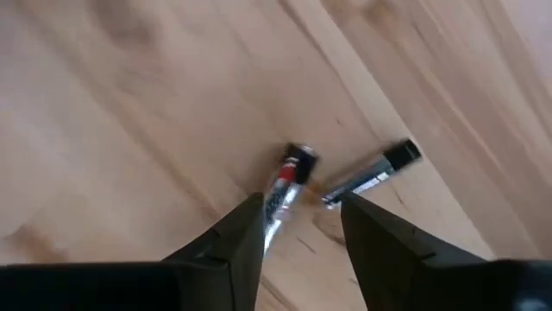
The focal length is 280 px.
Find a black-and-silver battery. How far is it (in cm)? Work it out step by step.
Location: (299, 159)
Edge pixels: (267, 190), (293, 202)
Apparent span = √((293 − 267)² + (202 − 190)²) = 29 px
Physical span ≈ 1.2 cm
Distance = focal length × physical span / apparent span = 280 × 1.2 / 29 = 11.6 cm
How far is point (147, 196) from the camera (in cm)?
12.8
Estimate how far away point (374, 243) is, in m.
0.077
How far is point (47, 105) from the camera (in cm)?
11.9
